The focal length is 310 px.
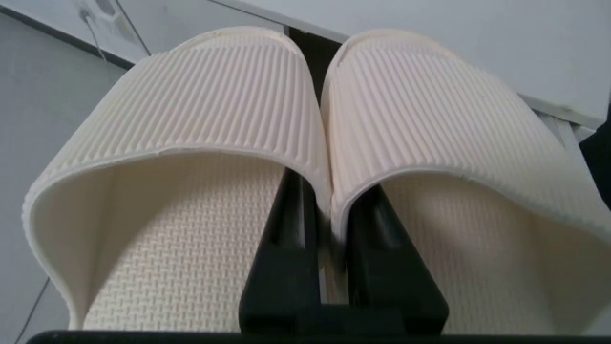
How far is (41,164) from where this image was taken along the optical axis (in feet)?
3.87

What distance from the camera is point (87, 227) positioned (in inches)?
7.45

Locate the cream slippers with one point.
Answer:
[220,124]

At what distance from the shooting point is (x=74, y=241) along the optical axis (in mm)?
183

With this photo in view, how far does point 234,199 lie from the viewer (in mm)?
215

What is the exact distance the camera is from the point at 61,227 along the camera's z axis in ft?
0.57

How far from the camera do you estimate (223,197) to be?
8.66 inches

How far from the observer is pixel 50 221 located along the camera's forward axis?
0.17 metres
